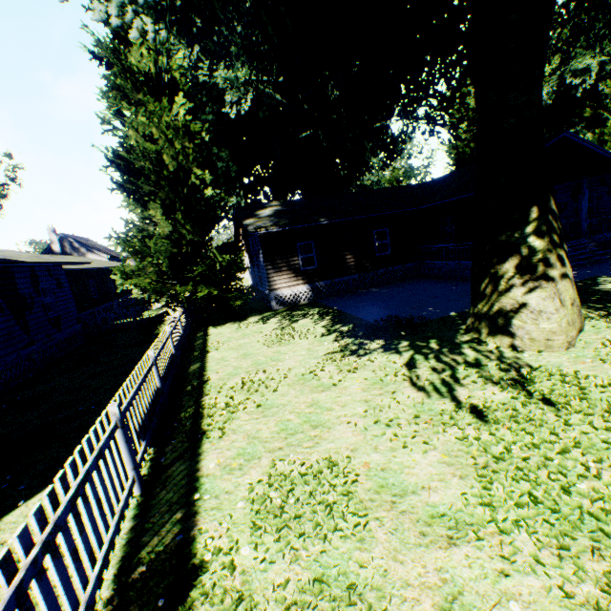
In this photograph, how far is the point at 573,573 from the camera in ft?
9.12

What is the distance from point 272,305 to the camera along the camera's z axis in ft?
58.6

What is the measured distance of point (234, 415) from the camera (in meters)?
6.63

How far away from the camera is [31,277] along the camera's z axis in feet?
46.4

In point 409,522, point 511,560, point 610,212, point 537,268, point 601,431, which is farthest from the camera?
point 610,212

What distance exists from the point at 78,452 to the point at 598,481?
239 inches

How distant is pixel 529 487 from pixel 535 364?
383 centimetres

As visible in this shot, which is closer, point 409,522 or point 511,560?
point 511,560

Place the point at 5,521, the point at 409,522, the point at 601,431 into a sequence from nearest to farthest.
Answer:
1. the point at 409,522
2. the point at 601,431
3. the point at 5,521

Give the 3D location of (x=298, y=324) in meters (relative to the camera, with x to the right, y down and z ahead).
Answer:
(-0.32, 0.83, 13.60)

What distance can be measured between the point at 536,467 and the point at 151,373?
288 inches

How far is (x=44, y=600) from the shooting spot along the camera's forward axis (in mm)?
2498

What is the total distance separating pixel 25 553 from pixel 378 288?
18063mm

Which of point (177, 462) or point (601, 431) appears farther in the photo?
point (177, 462)

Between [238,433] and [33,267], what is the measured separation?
49.2 feet

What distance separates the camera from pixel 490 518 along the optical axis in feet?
11.0

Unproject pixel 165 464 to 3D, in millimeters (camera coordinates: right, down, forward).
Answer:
(-2443, 2776, 5336)

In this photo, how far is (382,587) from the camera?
9.66 ft

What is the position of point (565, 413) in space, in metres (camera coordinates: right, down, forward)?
(4.13, 1.72, 4.86)

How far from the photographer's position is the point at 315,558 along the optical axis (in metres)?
3.33

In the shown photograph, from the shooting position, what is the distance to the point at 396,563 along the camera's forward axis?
313 centimetres

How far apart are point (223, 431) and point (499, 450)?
15.4ft

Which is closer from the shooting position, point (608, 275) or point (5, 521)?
point (5, 521)
